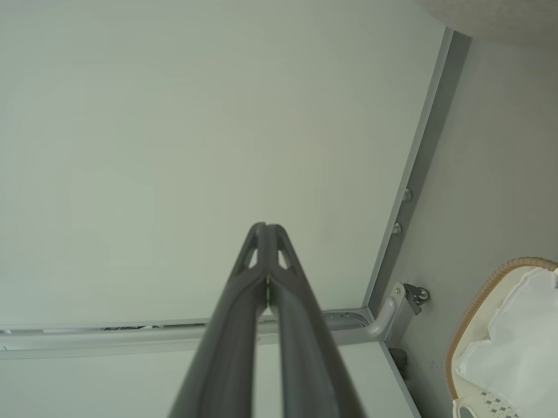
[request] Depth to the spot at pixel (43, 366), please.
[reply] I'd say 66 centimetres.
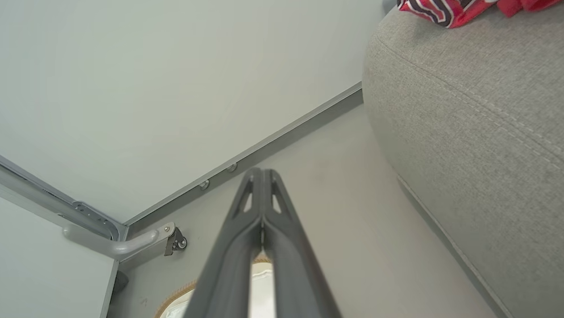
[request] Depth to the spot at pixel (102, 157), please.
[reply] I'd say 69 centimetres.
